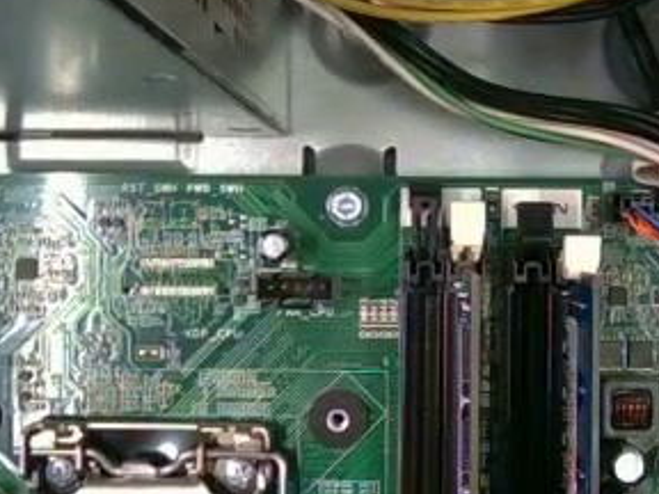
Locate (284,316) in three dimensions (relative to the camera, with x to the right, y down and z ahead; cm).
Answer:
(-0.9, 1.4, 18.6)

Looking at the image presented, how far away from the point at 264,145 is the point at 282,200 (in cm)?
1.4

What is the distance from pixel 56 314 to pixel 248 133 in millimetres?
54

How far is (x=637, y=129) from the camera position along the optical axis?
6.90 inches

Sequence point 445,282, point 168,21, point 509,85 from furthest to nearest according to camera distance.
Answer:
point 509,85
point 445,282
point 168,21

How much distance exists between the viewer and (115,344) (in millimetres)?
189

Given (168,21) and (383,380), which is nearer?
(168,21)

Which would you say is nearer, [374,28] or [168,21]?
[168,21]

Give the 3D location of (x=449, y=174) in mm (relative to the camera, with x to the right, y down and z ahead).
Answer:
(26, -15, 190)

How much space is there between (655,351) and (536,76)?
6.2cm

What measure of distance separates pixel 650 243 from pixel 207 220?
0.090m

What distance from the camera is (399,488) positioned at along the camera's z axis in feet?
0.597

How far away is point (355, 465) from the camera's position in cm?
18.5

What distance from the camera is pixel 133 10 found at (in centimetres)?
8.7

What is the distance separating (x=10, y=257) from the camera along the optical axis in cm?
19.1

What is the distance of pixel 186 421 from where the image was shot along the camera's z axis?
0.614 ft

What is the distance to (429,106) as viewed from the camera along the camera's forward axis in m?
0.190

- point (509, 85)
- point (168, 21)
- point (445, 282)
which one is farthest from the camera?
point (509, 85)

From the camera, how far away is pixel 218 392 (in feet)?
0.613

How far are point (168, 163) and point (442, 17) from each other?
0.217 feet

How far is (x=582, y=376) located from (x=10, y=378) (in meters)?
0.114

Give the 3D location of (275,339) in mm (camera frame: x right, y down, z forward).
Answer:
(-11, 19, 186)

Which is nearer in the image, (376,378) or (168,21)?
(168,21)
